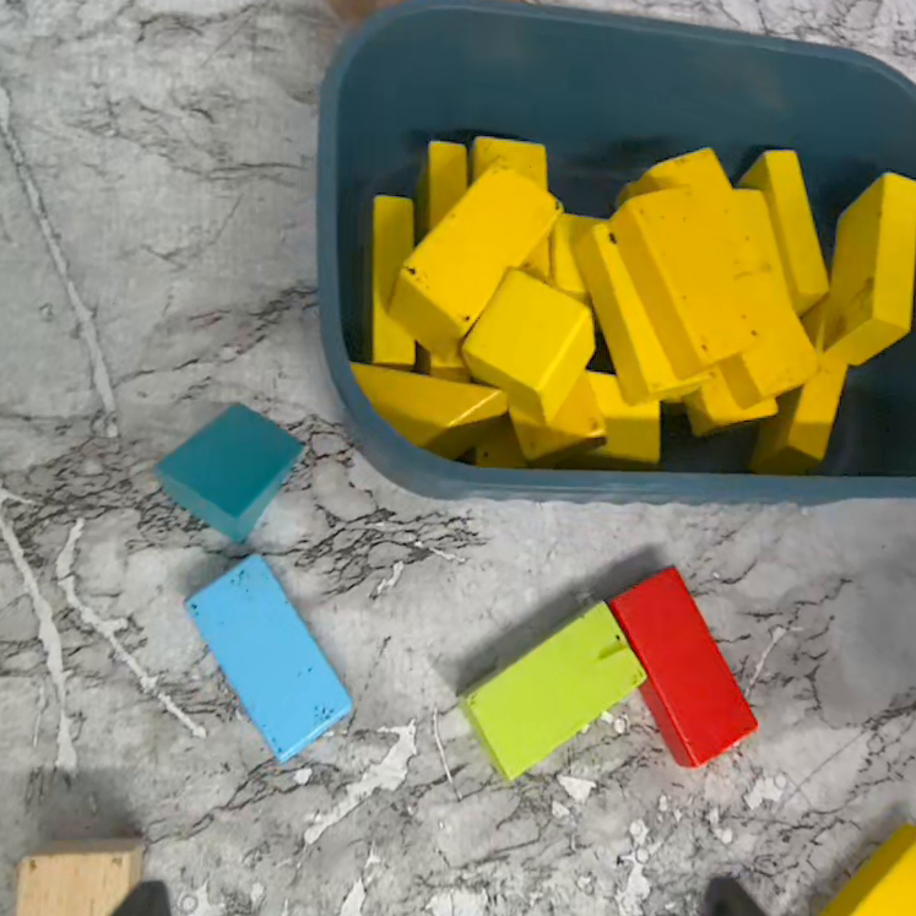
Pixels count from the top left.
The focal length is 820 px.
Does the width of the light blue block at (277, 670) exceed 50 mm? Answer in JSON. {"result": false}
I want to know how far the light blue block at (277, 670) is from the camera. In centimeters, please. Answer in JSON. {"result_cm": 25.6}
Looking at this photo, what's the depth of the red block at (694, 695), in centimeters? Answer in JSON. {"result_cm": 28.0}
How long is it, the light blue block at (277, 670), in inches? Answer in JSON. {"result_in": 2.2}
